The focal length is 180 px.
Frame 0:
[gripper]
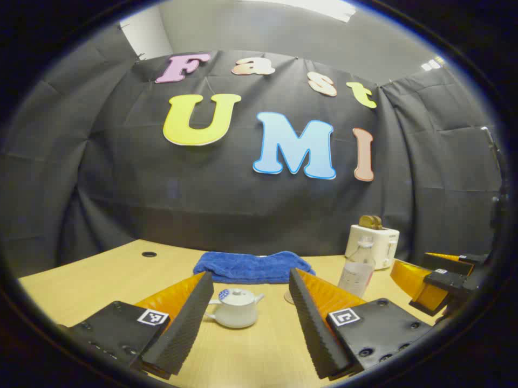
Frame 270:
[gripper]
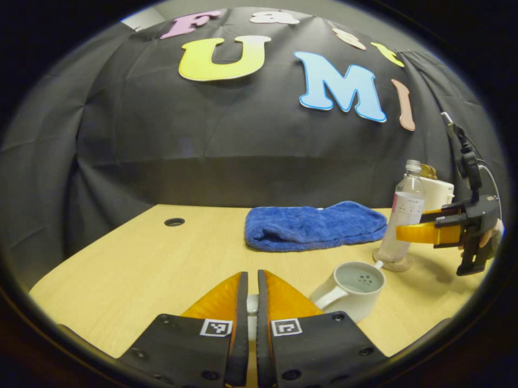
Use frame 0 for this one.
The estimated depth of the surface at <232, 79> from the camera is 70 centimeters.
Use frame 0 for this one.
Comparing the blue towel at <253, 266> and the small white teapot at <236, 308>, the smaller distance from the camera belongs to the small white teapot.
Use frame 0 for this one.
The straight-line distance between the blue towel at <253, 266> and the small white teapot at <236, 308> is 24 centimeters.
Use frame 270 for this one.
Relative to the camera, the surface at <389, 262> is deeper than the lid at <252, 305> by 14 centimeters.
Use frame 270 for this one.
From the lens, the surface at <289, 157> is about 53 centimeters away.
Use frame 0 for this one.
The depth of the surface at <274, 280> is 42 centimeters.
